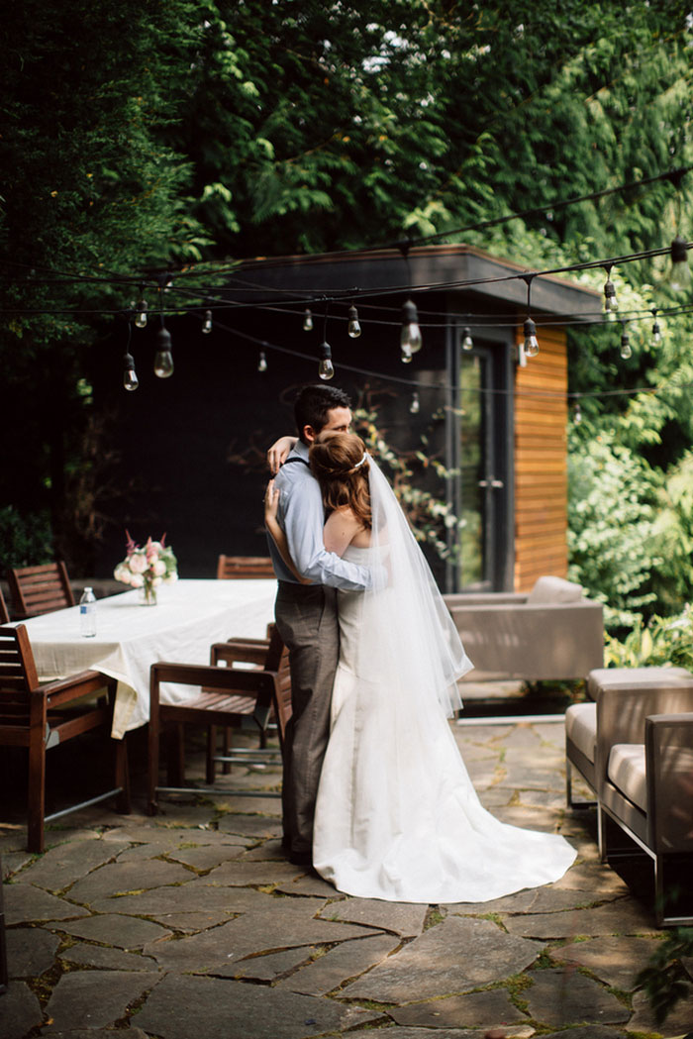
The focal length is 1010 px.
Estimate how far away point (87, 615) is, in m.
5.602
